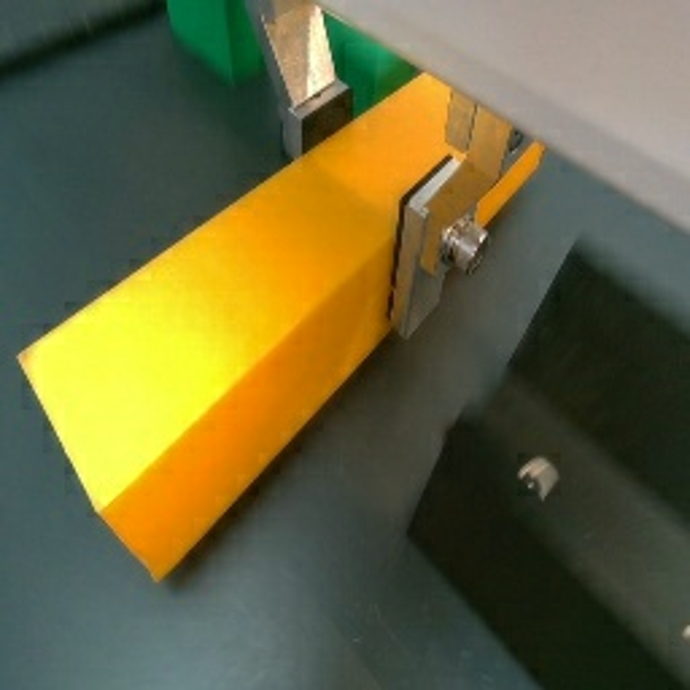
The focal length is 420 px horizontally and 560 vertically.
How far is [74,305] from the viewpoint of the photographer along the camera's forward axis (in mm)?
160

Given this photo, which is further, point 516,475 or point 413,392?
point 413,392

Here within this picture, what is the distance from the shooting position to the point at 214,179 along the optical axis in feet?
0.655

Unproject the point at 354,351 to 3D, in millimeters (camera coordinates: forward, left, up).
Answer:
(129, -5, -1)

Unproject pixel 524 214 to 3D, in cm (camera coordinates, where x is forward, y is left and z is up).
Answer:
(20.1, -9.0, 4.8)

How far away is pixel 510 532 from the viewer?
89mm

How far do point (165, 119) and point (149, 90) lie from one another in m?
0.025

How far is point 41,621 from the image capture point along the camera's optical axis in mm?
111

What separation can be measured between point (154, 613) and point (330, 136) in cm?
11.7

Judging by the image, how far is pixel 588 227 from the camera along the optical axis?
199mm

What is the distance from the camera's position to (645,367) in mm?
129

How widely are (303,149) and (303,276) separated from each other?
41 mm

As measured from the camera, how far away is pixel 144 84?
234 mm

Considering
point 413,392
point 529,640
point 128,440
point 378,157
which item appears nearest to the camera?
point 128,440

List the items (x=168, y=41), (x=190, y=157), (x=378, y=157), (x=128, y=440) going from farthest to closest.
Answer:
(x=168, y=41) > (x=190, y=157) > (x=378, y=157) > (x=128, y=440)

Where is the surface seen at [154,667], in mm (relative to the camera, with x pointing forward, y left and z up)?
(108, 47, -62)

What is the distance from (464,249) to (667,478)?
87 mm

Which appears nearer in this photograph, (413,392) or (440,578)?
(440,578)

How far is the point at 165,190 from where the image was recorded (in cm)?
19.4

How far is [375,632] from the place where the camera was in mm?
115

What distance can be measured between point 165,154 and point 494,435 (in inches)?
6.99

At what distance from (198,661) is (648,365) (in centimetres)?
14.5

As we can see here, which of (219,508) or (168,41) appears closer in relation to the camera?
(219,508)
